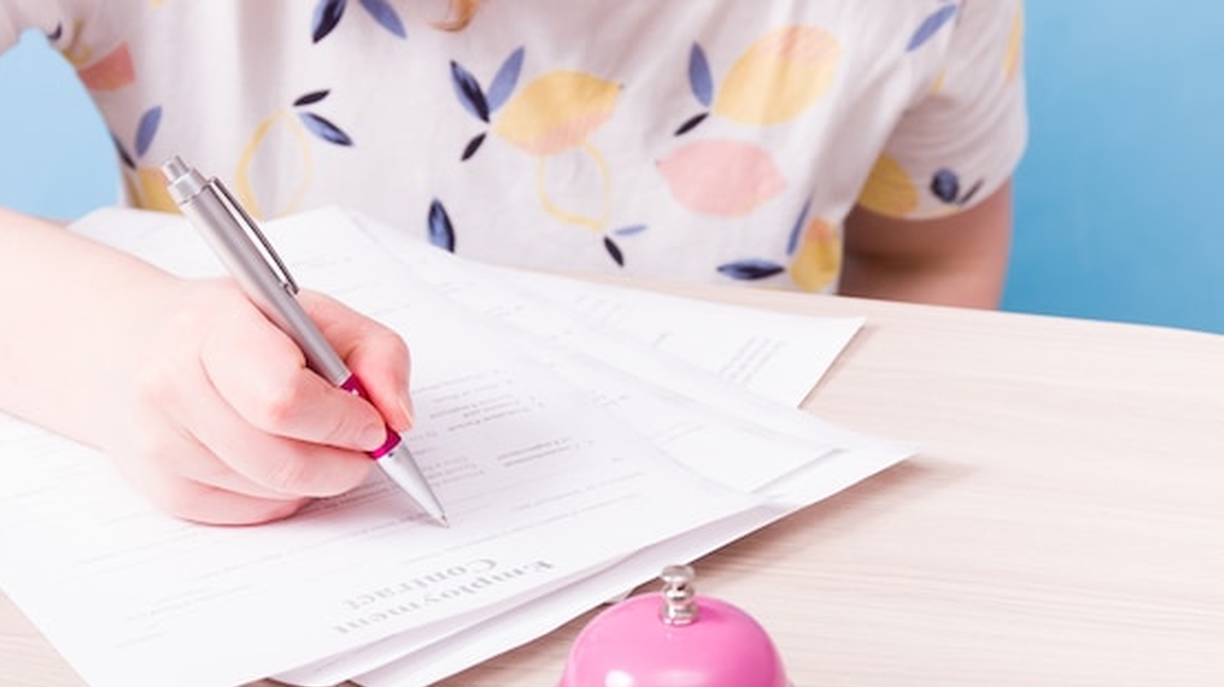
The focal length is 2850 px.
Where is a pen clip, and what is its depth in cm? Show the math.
Location: (254, 234)
Edges: (212, 179), (298, 291)
Apparent size = √((298 − 212)² + (291 − 179)²) = 141 px
Physical size ≈ 4.2 cm
Distance from the camera = focal length × physical size ÷ apparent size = 2850 × 4.2 ÷ 141 = 84.9 cm
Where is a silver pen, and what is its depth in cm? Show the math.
Location: (280, 302)
Edges: (175, 157), (447, 522)
Apparent size = √((447 − 175)² + (522 − 157)²) = 455 px
Physical size ≈ 13.1 cm
Distance from the camera = focal length × physical size ÷ apparent size = 2850 × 13.1 ÷ 455 = 82.1 cm
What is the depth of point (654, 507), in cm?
83.8
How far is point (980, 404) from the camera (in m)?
0.937
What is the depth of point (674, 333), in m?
0.991
